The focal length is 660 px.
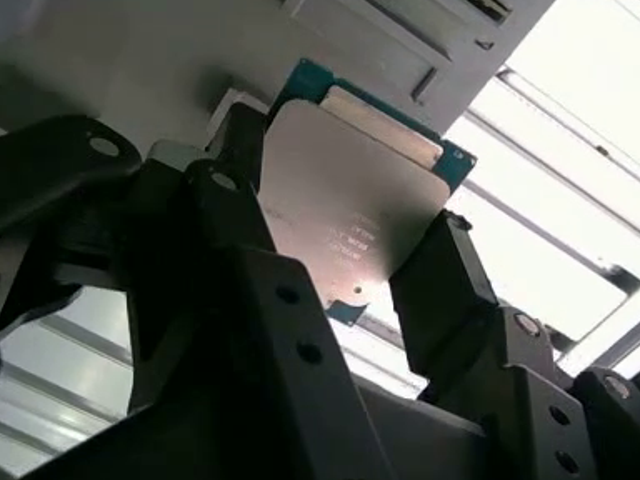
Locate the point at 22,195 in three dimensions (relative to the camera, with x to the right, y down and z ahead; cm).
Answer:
(-3.9, -0.6, 8.5)

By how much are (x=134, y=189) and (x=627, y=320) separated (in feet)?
0.830

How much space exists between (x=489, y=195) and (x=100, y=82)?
153 mm

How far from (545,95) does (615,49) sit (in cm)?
2.8

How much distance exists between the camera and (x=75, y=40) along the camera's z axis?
222mm

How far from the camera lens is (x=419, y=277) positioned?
0.145m

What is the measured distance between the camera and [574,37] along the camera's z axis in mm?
230

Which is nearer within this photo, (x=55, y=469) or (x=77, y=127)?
(x=55, y=469)

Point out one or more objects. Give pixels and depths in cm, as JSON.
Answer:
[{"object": "silvery-topped cpu", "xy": [357, 200], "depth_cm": 14.3}]

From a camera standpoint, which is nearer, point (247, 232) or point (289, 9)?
point (247, 232)

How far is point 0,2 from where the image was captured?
7.17 inches

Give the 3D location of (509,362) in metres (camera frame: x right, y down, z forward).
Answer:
(0.030, 0.019, 0.106)

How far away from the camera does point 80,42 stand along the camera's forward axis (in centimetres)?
22.2

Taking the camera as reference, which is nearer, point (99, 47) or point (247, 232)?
point (247, 232)

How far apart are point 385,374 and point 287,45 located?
0.162 m

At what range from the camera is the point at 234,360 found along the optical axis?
79mm

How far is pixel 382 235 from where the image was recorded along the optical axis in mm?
147

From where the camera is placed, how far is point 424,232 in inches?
5.79
